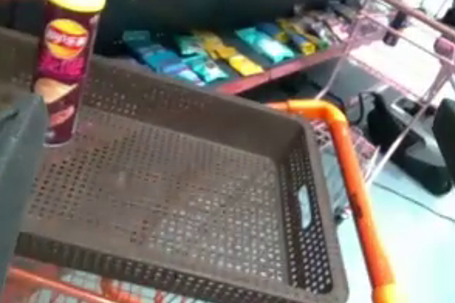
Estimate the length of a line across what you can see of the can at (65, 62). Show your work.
Physical size ≈ 5.6 cm
Opposite edges: (38, 59), (87, 65)
Apparent size = √((87 - 38)² + (65 - 59)²) = 49 px
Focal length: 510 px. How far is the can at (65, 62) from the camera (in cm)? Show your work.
Depth = focal length × physical size / apparent size = 510 × 5.6 / 49 = 58.3 cm
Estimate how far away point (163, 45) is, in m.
1.32
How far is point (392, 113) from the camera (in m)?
1.84
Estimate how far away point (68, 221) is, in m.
0.56
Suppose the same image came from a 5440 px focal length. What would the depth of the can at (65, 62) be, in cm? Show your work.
Depth = focal length × physical size / apparent size = 5440 × 5.6 / 49 = 621.7 cm
